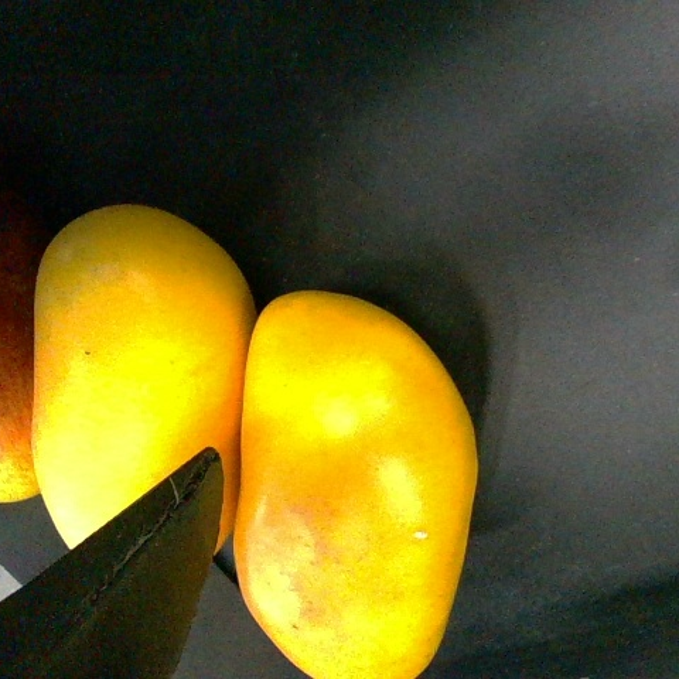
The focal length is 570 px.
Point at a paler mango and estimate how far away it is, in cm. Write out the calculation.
Location: (137, 368)
Opposite edges: (35, 372), (242, 385)
Span in pixels = √((242 - 35)² + (385 - 372)²) = 207 px
Actual span ≈ 4.7 cm
Depth = focal length × actual span / span in pixels = 570 × 4.7 / 207 = 12.9 cm
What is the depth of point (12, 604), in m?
0.064
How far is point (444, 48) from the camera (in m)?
0.127
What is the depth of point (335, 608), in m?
0.134
